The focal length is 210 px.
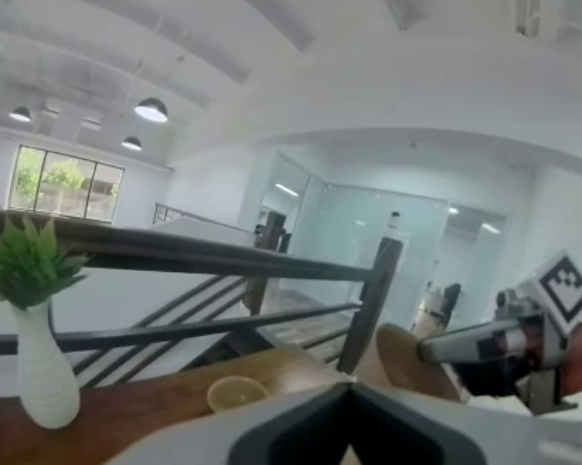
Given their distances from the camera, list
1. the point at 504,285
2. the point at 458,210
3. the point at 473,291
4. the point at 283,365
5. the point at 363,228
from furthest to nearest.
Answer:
1. the point at 363,228
2. the point at 458,210
3. the point at 473,291
4. the point at 504,285
5. the point at 283,365

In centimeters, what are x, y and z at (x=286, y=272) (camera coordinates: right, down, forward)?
(-1.7, 13.7, 73.4)

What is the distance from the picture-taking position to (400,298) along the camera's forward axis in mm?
3003

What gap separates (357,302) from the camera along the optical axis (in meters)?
1.252

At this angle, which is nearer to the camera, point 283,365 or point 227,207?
point 283,365

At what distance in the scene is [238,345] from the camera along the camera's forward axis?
2.005m

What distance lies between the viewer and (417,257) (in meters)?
2.969

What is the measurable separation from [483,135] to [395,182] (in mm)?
2357

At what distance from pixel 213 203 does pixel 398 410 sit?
4.217m

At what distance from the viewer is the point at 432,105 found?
139.0cm

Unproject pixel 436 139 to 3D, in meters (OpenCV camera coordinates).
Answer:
(1.111, -0.808, 1.457)

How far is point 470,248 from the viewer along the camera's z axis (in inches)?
110.86

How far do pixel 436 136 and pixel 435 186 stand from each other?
1.896 metres

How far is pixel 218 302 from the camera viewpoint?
214.2 centimetres

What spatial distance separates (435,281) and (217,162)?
15.033ft

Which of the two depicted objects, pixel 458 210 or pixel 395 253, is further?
pixel 458 210

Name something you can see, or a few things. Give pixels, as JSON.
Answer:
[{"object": "white vaulted ceiling", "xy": [303, 4]}]

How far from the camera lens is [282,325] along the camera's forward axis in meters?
2.579
